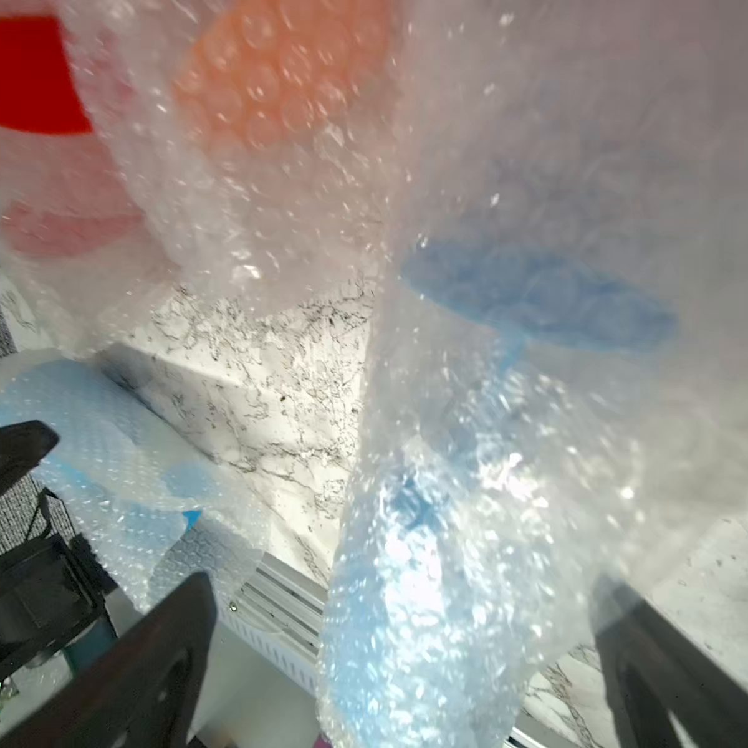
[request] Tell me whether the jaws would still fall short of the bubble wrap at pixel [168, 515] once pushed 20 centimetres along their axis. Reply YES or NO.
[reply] NO
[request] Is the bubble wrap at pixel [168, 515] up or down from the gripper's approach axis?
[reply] down
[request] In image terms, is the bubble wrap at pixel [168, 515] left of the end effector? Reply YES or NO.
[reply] YES
